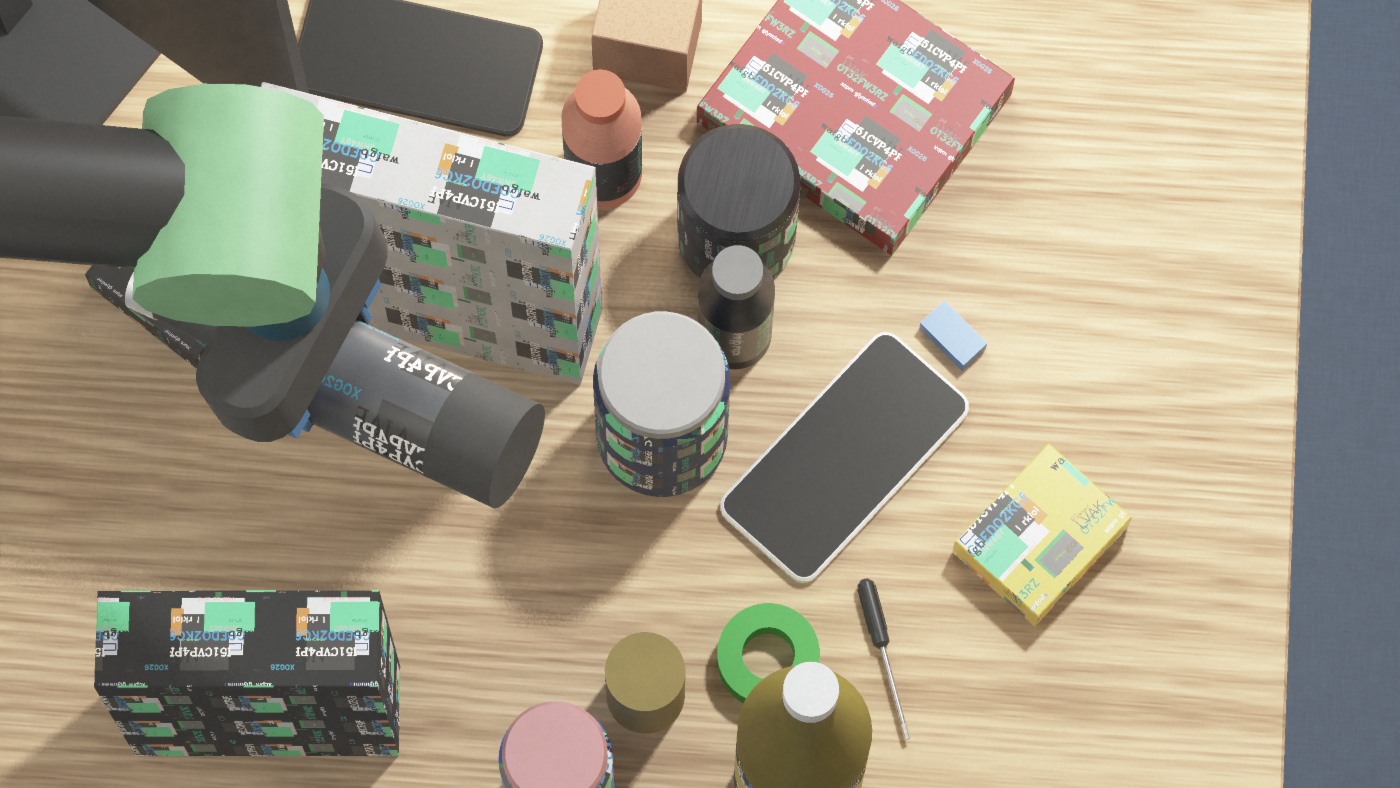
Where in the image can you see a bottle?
[605,135]

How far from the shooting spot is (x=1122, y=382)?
275.0cm

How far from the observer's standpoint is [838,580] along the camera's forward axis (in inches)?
106.90

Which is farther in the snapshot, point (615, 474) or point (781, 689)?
point (615, 474)

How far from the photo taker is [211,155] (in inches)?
82.19

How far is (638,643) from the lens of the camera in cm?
263.5

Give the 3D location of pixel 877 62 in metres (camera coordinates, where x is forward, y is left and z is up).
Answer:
(2.771, -0.111, 0.206)

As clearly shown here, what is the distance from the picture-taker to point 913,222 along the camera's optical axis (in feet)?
9.071

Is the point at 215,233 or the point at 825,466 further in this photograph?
the point at 825,466

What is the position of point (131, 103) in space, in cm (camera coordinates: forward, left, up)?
(279.5, 35.7, 18.3)

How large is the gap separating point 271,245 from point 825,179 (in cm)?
72.5

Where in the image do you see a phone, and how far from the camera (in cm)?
(844, 457), 272.8 cm

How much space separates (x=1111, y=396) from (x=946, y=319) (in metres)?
0.113

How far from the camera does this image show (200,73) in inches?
105.05

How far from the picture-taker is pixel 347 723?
2.588 m

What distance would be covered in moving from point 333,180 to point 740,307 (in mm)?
286

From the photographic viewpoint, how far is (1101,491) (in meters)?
2.703

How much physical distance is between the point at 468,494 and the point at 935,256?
541 millimetres

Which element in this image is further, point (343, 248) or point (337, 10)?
point (337, 10)
